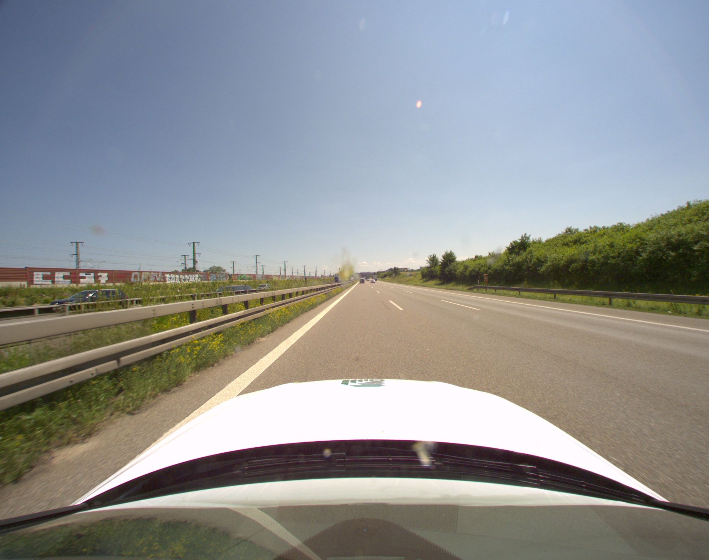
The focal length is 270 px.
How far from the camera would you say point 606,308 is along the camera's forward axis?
41.0 feet

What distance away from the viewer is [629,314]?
34.6 feet

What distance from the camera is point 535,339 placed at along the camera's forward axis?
643 centimetres

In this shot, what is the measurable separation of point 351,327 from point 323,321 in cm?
163

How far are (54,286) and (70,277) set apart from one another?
7.17 feet

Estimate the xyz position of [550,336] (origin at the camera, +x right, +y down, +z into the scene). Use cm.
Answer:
(492, 147, 684)

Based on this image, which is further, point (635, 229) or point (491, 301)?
point (635, 229)

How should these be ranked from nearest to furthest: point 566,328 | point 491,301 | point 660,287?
point 566,328 < point 491,301 < point 660,287

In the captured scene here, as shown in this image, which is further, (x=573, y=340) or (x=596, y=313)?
(x=596, y=313)

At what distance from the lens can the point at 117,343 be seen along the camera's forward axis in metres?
4.19

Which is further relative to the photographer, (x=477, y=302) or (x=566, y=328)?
(x=477, y=302)

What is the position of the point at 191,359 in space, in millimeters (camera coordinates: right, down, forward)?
(-2694, 1286, 4263)

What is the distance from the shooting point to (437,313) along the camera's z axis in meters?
11.5

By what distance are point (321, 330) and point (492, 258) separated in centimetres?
4330

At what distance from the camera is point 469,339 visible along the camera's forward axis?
6.58 metres

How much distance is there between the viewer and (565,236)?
122ft

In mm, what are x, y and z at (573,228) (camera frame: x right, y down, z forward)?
(30466, -7025, 37827)

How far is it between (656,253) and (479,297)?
12.3 metres

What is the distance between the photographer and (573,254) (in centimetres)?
2828

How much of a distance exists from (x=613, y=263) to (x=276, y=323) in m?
27.3

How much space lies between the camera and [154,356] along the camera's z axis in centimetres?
421

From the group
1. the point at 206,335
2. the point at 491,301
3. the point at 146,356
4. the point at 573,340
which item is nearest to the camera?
the point at 146,356

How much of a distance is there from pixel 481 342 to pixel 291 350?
14.3 feet
